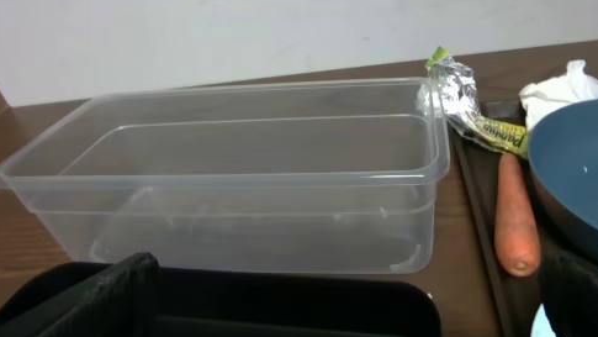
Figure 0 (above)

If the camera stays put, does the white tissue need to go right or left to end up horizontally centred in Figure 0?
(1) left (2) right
1
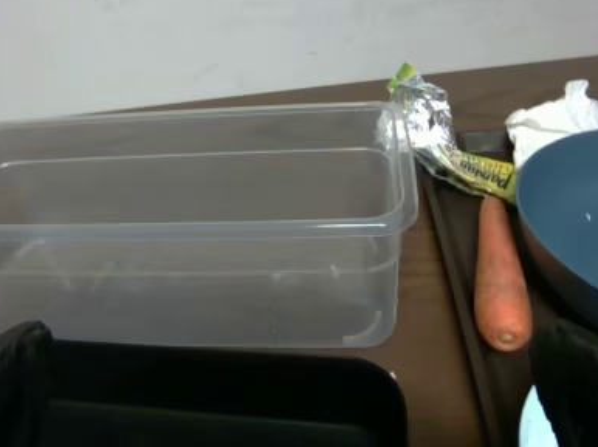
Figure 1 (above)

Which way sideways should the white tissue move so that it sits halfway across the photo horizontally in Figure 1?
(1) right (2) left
2
